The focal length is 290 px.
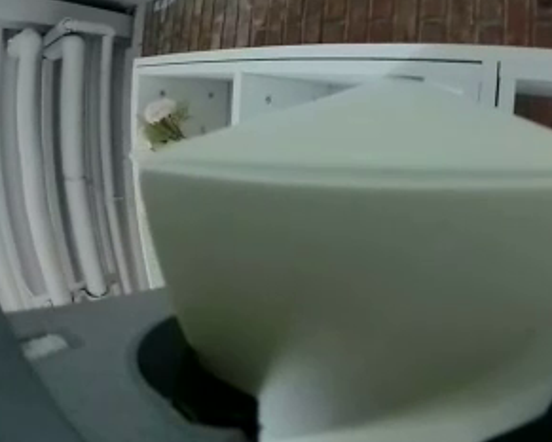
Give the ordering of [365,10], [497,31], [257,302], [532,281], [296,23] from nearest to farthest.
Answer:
[532,281] → [257,302] → [497,31] → [365,10] → [296,23]

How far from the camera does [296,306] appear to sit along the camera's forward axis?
0.202 feet

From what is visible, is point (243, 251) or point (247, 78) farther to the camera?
point (247, 78)

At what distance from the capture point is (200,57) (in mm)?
438

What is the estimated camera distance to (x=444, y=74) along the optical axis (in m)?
0.215

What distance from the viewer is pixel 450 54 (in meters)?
0.207

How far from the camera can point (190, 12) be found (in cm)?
88.2

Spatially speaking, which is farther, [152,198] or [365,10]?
[365,10]

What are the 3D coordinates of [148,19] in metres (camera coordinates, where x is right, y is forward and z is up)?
(-0.614, 1.075, 0.787)

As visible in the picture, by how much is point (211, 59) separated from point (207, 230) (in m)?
0.445

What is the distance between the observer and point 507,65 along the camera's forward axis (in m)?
0.174

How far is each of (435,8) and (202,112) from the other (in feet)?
1.835

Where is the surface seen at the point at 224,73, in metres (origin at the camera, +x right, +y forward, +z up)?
(-0.088, 0.407, 0.211)

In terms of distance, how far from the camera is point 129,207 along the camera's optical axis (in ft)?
4.576

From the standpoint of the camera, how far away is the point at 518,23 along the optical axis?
12.30 inches

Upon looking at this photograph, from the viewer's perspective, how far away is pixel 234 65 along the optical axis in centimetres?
38.9

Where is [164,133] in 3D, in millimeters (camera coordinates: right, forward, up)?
(-222, 561, 153)

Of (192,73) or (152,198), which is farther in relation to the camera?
(192,73)

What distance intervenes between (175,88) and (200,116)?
8.6 centimetres

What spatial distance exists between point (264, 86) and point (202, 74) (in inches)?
4.81

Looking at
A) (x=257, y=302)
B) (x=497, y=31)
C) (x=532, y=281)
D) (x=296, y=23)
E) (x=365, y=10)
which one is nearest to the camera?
(x=532, y=281)

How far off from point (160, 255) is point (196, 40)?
1.056m

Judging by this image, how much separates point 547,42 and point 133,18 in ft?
5.184
